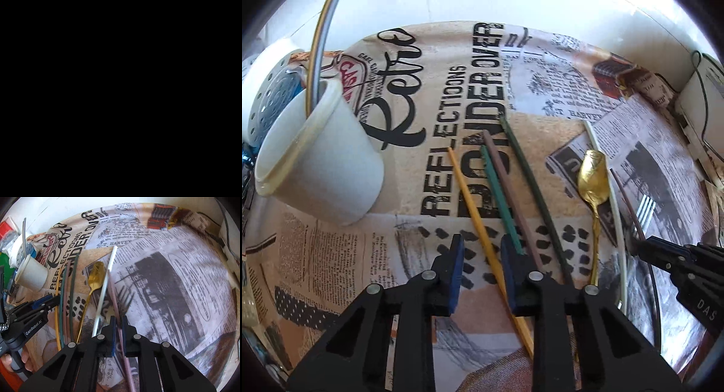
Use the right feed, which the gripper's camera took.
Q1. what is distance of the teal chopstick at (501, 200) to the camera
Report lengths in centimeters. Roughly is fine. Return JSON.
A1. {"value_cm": 14}

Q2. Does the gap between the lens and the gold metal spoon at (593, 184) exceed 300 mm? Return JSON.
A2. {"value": false}

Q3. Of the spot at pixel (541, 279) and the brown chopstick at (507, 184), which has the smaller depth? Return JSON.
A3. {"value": "spot at pixel (541, 279)"}

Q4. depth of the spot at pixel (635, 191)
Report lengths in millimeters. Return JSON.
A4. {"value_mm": 141}

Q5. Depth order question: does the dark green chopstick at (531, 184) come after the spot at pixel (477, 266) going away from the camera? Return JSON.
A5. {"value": true}

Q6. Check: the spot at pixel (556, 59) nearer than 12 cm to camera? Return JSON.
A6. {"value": false}

